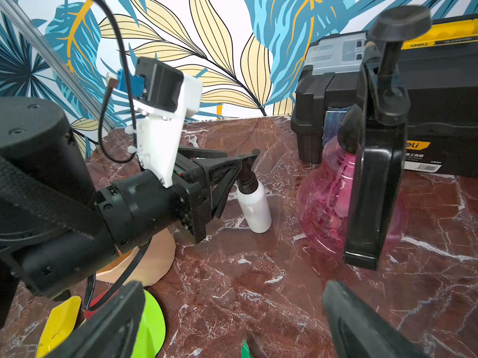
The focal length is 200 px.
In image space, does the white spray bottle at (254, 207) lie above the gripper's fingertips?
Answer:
yes
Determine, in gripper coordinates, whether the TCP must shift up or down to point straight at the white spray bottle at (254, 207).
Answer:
down
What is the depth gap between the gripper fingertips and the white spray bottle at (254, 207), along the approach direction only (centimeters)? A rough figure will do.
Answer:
21 centimeters
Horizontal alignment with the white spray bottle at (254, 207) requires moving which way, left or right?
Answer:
right
